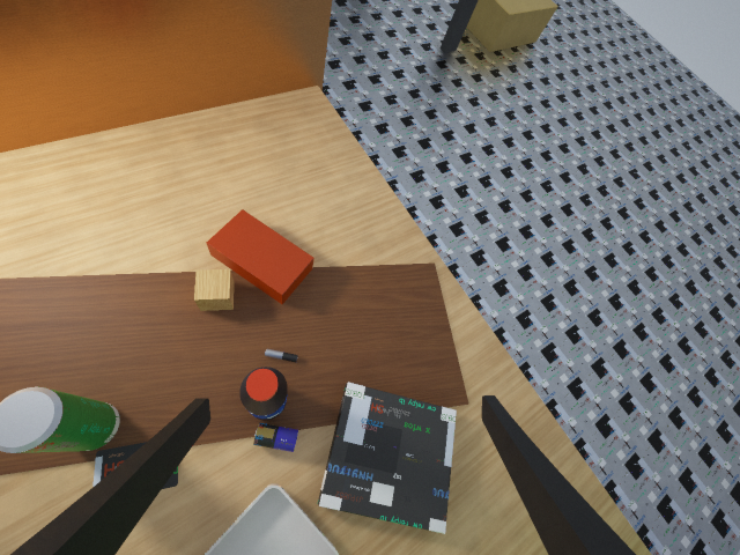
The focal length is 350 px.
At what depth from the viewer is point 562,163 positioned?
2.296m

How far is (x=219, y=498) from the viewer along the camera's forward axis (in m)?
0.419

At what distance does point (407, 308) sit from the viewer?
576 mm

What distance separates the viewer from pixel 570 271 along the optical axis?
192.5 cm

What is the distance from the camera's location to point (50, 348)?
443mm

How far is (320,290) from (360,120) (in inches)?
69.40

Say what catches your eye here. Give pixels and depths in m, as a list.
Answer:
- bottle (263, 391): 0.346 m
- cube (214, 289): 0.476 m
- battery (275, 437): 0.434 m
- box (390, 459): 0.455 m
- can (54, 422): 0.307 m

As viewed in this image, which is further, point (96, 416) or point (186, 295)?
point (186, 295)

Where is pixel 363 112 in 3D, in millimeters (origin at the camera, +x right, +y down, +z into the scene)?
(-37, -970, 2089)

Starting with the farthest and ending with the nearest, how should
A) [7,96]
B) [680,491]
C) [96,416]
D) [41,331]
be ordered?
[680,491], [7,96], [41,331], [96,416]

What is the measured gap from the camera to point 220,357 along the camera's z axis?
0.482 m

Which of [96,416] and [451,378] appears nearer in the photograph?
[96,416]

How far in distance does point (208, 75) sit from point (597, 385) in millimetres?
1908

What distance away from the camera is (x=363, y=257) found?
0.600 metres

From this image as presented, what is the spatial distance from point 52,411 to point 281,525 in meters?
0.270

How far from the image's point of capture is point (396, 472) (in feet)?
1.478

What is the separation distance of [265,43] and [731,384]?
2.579 metres

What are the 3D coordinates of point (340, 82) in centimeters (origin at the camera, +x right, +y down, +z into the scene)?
(-17.9, -118.3, 215.4)
